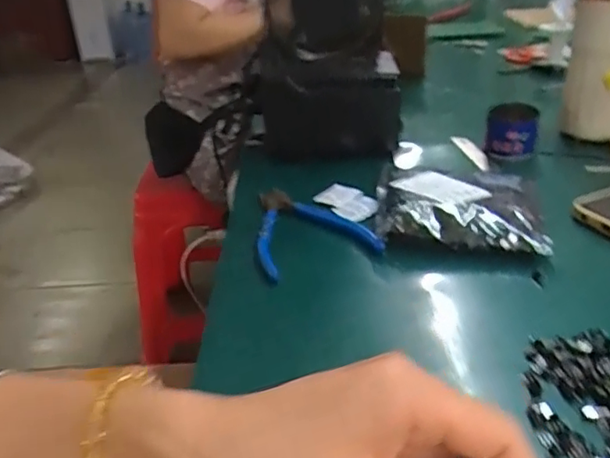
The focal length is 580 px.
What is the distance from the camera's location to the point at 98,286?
1.827m

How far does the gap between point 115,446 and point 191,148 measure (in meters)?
1.017

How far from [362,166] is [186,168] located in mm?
676

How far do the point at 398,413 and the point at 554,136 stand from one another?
586mm

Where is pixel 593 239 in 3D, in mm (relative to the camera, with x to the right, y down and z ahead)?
(250, 9, 500)

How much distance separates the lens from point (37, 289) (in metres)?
1.831

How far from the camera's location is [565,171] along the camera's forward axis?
57.8 cm

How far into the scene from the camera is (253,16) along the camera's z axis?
1.085 metres

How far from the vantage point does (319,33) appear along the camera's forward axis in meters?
0.667

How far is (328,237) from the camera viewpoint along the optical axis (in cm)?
48.8

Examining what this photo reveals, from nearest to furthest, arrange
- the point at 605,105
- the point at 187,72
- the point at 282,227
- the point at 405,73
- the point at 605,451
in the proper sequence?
the point at 605,451 → the point at 282,227 → the point at 605,105 → the point at 405,73 → the point at 187,72

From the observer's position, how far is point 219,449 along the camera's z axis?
0.609ft

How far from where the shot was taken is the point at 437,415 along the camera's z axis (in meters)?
0.182

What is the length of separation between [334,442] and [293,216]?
0.345 m

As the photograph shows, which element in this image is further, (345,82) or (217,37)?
(217,37)

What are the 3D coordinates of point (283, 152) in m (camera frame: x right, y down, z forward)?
(-0.024, -0.088, 0.668)

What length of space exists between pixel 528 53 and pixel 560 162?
20.65 inches

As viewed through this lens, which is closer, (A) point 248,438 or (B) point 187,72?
(A) point 248,438

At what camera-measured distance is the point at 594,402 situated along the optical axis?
1.001ft

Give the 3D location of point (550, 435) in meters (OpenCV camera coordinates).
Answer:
(0.123, 0.104, 0.290)

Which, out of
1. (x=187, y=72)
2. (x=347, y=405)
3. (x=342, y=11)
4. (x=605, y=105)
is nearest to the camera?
(x=347, y=405)

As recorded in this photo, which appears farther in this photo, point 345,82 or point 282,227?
point 345,82

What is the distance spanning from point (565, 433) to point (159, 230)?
1.149m
